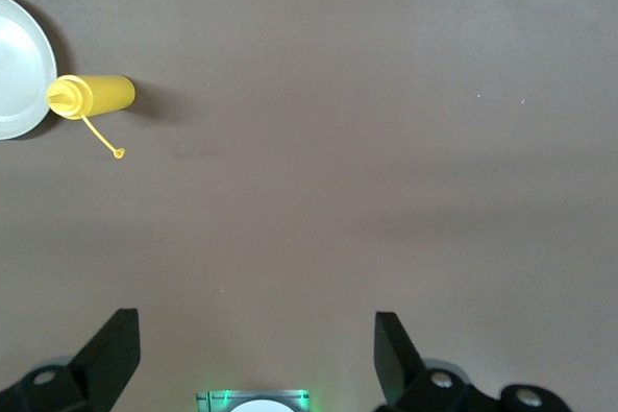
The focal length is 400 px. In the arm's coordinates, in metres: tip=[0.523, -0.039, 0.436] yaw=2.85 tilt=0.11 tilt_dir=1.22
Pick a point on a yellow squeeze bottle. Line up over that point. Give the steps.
Yellow squeeze bottle: at (77, 98)
Where the gripper would land: (278, 147)
Error right in the picture ≈ -0.209 m
Error up in the picture ≈ 0.079 m
Picture right, in the arm's axes = (cos(yaw), sin(yaw)) = (cos(2.85), sin(2.85)) = (-0.958, 0.287)
Picture up, in the arm's axes = (-sin(yaw), cos(yaw)) = (-0.287, -0.958)
Move = error right × picture right + error up × picture up = -0.209 × (-0.958, 0.287) + 0.079 × (-0.287, -0.958) = (0.178, -0.136) m
New position = tip + move = (0.523, -0.039) + (0.178, -0.136) = (0.701, -0.175) m
Length of the move = √(0.178² + (-0.136)²) = 0.224 m
Lined up before the move (within 0.02 m)? 0.224 ≥ 0.02, so no
